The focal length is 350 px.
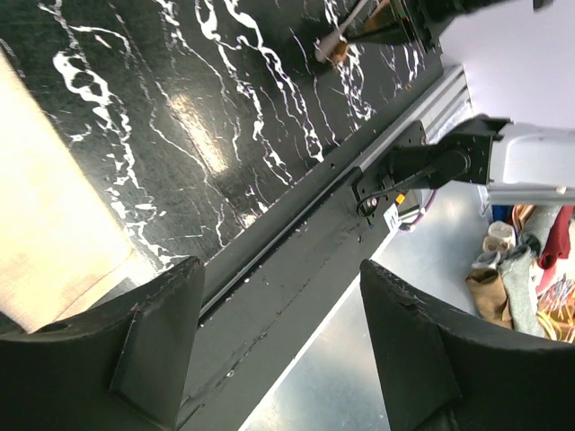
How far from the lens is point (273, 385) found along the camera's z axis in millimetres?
391

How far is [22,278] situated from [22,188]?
2.32 inches

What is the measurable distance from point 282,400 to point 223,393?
0.287ft

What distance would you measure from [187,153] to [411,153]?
307 mm

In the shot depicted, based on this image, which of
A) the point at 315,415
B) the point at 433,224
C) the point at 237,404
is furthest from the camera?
the point at 433,224

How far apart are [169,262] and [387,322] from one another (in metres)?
0.243

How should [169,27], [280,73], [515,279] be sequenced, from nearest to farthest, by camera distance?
1. [169,27]
2. [280,73]
3. [515,279]

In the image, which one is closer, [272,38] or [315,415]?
[272,38]

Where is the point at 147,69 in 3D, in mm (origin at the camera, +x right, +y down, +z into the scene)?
(-118, -125, 291)

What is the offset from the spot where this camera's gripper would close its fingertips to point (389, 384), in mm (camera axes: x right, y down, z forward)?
(33, 32, -41)

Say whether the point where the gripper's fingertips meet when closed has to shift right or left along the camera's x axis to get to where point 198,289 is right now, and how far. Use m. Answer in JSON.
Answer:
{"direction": "left", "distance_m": 0.033}

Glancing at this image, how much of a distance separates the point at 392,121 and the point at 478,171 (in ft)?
0.582

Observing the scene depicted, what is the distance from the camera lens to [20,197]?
219 mm

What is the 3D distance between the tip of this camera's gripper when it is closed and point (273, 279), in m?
0.243

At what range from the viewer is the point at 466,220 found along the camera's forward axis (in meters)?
0.714

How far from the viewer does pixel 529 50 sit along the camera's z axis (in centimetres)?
59.5

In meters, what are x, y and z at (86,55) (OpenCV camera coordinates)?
(-0.152, -0.123, 0.261)

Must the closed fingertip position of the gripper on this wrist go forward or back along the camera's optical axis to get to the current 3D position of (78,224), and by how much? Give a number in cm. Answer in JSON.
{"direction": "forward", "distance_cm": 9.5}

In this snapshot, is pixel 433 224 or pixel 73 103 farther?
pixel 433 224

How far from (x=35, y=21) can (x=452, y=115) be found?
0.640m

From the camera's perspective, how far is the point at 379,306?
0.395 feet

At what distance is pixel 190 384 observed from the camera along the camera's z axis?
12.81 inches

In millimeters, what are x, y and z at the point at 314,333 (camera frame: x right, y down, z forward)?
(31, 141, 430)

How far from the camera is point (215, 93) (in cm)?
33.3

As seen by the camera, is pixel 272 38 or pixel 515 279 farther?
pixel 515 279

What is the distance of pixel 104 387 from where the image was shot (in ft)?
0.218

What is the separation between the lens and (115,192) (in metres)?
0.279
